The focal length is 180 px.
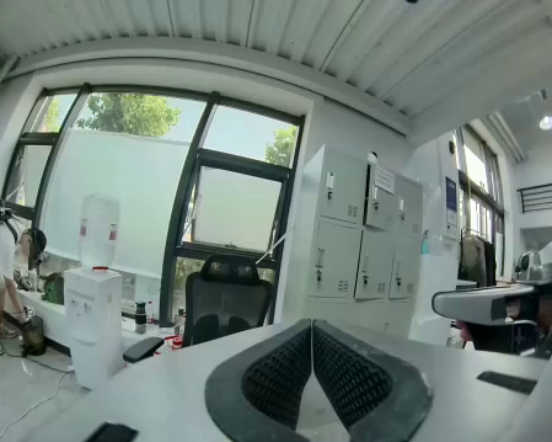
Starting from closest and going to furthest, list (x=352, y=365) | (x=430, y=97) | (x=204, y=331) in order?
(x=352, y=365) → (x=204, y=331) → (x=430, y=97)

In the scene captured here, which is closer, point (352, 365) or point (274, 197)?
point (352, 365)

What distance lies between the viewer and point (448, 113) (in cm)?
123.1

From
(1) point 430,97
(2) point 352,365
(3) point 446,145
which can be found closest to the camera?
(2) point 352,365

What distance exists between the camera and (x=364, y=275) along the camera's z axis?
98.6cm

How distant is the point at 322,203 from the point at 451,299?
0.893 m

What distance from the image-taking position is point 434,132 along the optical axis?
1441 mm

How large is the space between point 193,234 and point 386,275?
162.8 cm

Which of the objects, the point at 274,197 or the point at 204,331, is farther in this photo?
the point at 274,197

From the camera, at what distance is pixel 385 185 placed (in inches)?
41.97

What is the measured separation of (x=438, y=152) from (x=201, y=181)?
293.9 centimetres

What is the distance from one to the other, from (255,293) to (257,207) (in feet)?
2.939

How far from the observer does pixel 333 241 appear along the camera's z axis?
98.2 cm

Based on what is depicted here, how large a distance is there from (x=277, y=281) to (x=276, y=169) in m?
1.008

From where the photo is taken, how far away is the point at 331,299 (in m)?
0.941

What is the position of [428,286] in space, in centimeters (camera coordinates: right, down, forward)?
(111.0, 47.8, 103.7)

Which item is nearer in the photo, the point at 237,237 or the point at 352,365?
the point at 352,365

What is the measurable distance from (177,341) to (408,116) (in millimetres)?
3040

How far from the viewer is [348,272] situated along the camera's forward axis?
0.978 m

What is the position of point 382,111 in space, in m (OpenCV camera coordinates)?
(1.076, -1.177, 1.597)

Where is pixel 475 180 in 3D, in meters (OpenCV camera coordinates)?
(3.840, -0.888, 2.380)

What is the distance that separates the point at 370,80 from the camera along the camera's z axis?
4.755 ft

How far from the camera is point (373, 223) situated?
100.7 cm
